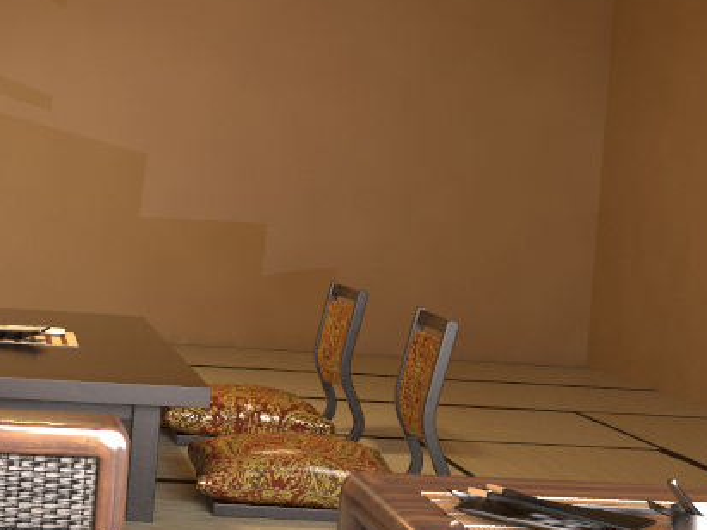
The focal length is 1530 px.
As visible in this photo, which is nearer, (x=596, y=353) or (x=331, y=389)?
(x=331, y=389)

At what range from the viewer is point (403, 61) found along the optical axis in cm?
848

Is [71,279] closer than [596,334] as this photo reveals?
Yes

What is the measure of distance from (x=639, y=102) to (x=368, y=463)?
4690mm

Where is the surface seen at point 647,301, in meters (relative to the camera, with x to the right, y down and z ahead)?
(1.53, 0.19, 8.04)

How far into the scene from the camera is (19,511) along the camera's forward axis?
189 cm

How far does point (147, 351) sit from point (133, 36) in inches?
159

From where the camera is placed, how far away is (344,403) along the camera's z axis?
6388mm

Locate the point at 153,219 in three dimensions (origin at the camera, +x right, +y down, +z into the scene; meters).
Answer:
(-1.08, -0.25, 8.23)

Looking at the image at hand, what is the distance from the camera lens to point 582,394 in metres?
7.41

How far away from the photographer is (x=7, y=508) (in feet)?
6.19

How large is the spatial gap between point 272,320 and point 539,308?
1.54m

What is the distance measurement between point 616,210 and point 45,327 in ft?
15.3

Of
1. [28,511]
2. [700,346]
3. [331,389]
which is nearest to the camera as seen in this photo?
[28,511]

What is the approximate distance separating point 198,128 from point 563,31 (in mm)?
2155

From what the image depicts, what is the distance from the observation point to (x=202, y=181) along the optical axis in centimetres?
827

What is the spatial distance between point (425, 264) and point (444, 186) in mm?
447

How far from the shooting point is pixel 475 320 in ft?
28.4

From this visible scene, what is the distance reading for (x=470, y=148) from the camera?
8598 millimetres

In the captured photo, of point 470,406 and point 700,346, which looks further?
point 700,346

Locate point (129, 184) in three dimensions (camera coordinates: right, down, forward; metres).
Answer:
(-1.21, -0.43, 8.19)

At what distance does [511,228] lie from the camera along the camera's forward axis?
8.67m

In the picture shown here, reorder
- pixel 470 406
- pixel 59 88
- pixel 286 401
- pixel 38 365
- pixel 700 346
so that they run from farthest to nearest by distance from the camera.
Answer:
pixel 59 88
pixel 700 346
pixel 470 406
pixel 286 401
pixel 38 365
